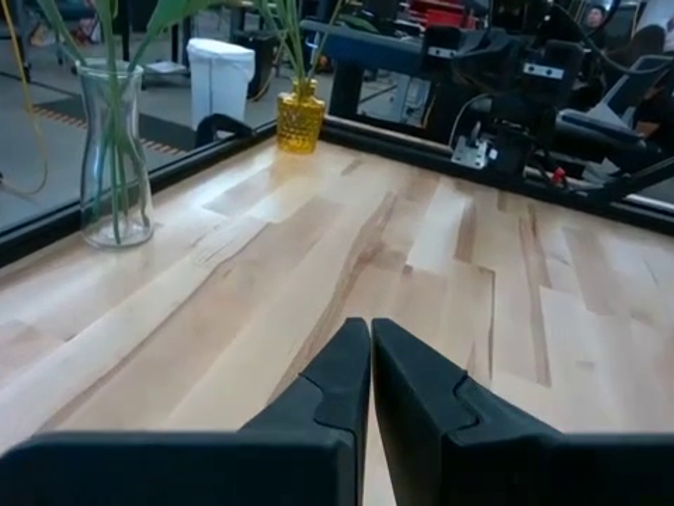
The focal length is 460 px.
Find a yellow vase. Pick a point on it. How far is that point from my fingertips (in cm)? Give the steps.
Where the fingertips would meet: pixel (372, 336), depth ≈ 11.0 cm
Yellow vase: pixel (299, 106), depth ≈ 65.6 cm
Ahead = object depth - fingertip depth = 65.6 - 11.0 = 54.6 cm
Right of the fingertips ≈ -5.4 cm
Down from the fingertips ≈ -23.7 cm
Distance = √(ahead² + right² + down²) = √(54.6² + (-5.4)² + (-23.7)²) = 59.8 cm
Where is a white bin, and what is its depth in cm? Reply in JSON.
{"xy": [221, 61], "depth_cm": 307.2}
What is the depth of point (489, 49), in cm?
49.1
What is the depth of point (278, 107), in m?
0.67
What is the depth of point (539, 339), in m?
0.37
